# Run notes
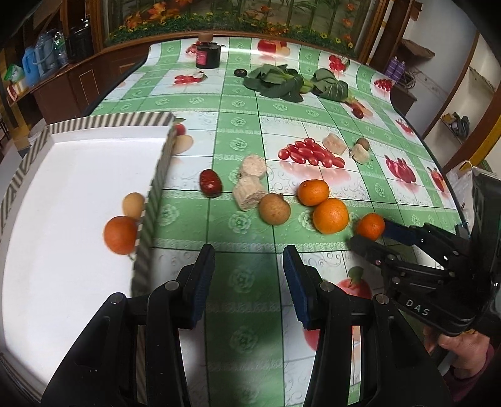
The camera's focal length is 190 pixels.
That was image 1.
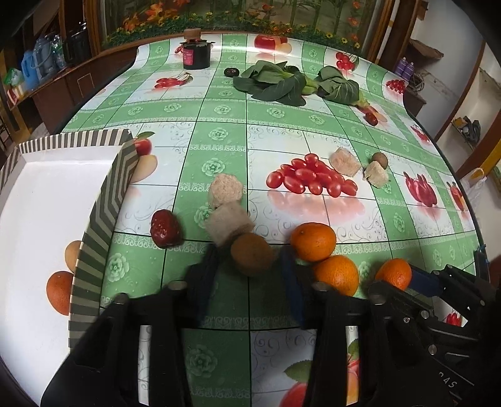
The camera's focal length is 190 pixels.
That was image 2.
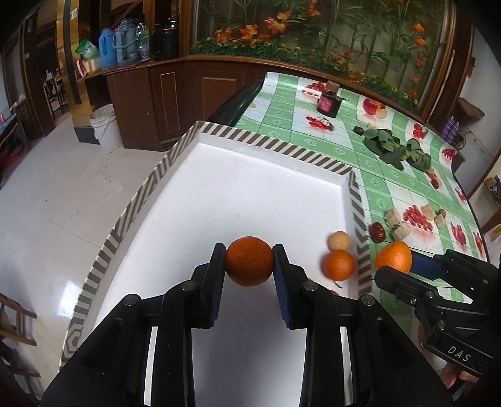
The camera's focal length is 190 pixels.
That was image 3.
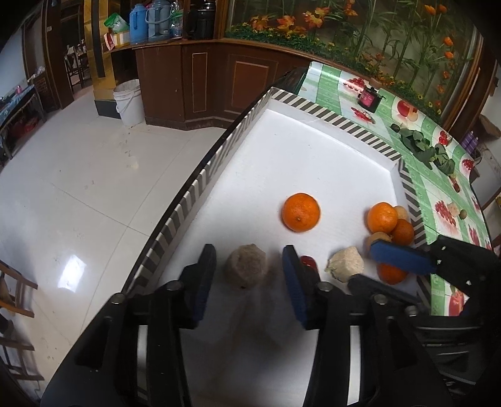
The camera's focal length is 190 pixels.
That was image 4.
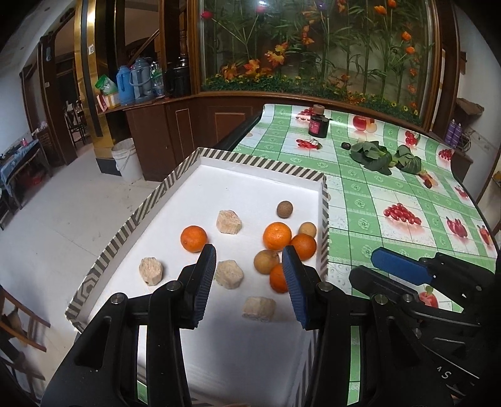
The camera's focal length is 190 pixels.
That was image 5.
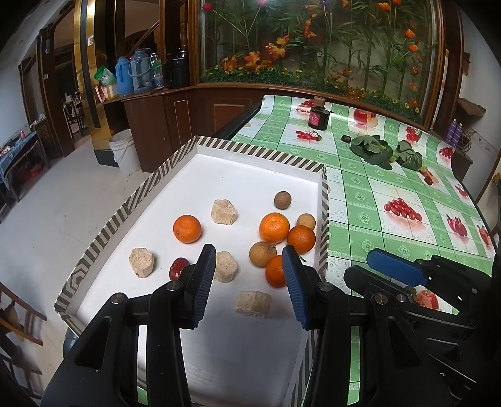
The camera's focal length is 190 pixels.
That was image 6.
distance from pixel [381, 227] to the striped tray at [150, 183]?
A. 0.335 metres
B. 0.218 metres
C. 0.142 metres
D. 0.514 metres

A.

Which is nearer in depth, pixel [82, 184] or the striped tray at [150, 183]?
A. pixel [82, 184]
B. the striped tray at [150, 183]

B.

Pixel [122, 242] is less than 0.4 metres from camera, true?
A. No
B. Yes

B.

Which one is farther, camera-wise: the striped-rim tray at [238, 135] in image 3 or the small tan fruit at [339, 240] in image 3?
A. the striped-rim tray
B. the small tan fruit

A.

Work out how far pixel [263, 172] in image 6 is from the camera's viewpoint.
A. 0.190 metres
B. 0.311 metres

B.

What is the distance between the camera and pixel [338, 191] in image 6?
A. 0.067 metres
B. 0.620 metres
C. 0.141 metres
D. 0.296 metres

D.

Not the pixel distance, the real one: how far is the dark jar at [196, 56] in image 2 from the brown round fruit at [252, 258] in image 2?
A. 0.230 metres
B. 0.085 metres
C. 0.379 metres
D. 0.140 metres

C.

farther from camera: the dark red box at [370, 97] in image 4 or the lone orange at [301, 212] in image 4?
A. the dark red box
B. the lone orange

A.

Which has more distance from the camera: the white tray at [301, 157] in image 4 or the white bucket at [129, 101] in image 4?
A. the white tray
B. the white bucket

B.

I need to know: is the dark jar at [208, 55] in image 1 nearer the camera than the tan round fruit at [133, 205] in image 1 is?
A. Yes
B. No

B.

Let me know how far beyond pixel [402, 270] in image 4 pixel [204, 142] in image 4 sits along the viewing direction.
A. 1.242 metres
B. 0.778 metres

A.

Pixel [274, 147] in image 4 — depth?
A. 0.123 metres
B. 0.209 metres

B.

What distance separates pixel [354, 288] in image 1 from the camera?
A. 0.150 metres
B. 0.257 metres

A.

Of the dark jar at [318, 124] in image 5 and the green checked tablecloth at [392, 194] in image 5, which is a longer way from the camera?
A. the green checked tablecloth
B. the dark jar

B.

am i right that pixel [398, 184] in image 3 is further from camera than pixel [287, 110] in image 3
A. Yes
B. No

B.

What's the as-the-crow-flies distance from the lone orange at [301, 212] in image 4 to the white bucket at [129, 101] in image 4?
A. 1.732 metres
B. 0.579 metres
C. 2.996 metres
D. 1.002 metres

A.

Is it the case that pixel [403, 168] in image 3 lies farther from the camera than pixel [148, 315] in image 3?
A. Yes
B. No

A.

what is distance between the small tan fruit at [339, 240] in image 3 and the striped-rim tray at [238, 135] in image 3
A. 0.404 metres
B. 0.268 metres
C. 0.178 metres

C.

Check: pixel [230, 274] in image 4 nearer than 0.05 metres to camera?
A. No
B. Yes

A.

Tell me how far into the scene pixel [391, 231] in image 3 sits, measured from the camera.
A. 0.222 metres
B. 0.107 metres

A.

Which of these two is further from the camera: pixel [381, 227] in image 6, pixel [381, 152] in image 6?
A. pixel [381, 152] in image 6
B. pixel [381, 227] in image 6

A.

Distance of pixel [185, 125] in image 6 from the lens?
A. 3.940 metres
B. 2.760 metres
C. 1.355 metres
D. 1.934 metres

C.

